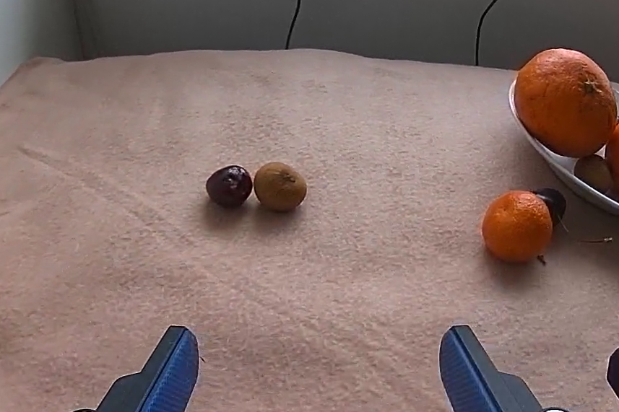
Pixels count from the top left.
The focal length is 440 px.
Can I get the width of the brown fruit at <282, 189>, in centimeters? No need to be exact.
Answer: 3 cm
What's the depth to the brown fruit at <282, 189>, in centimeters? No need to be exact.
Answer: 22 cm
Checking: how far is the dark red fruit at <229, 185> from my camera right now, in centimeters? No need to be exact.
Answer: 22 cm
